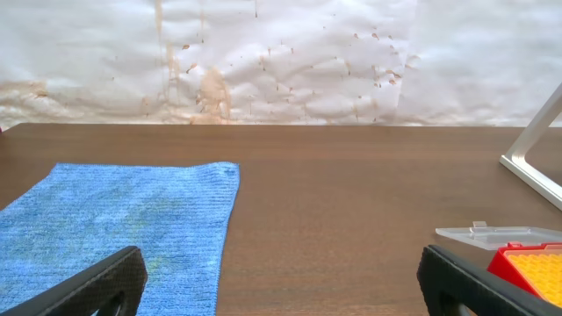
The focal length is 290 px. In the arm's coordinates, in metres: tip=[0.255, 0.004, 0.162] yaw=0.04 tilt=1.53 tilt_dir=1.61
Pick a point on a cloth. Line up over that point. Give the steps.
Cloth: pixel (115, 230)
Where the gripper would land: below the image
Gap right in the image ≈ -0.197 m
Gap up in the image ≈ 0.173 m
Image right, in the arm's axes = (cos(yaw), sin(yaw)) = (cos(0.04), sin(0.04)) = (0.999, 0.040)
Image up, in the arm's axes = (-sin(yaw), cos(yaw)) = (-0.040, 0.999)
Move = gap right × image right + gap up × image up = -0.197 × (0.999, 0.040) + 0.173 × (-0.040, 0.999) = (-0.204, 0.165) m
Target = tip + move = (0.255, 0.004) + (-0.204, 0.165) = (0.051, 0.169) m
Length of the move = √((-0.204)² + 0.165²) = 0.262 m
Lined up before the move (within 0.02 m)? 0.262 ≥ 0.02, so no
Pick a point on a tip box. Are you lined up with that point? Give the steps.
Tip box: pixel (533, 269)
Where the gripper would land: below the image
Gap right in the image ≈ 0.216 m
Gap up in the image ≈ 0.110 m
Image right, in the arm's axes = (cos(yaw), sin(yaw)) = (cos(0.04), sin(0.04)) = (0.999, 0.040)
Image up, in the arm's axes = (-sin(yaw), cos(yaw)) = (-0.040, 0.999)
Move = gap right × image right + gap up × image up = 0.216 × (0.999, 0.040) + 0.110 × (-0.040, 0.999) = (0.211, 0.119) m
Target = tip + move = (0.255, 0.004) + (0.211, 0.119) = (0.466, 0.123) m
Length of the move = √(0.211² + 0.119²) = 0.242 m
Lined up (within 0.02 m)? 0.242 ≥ 0.02, so no
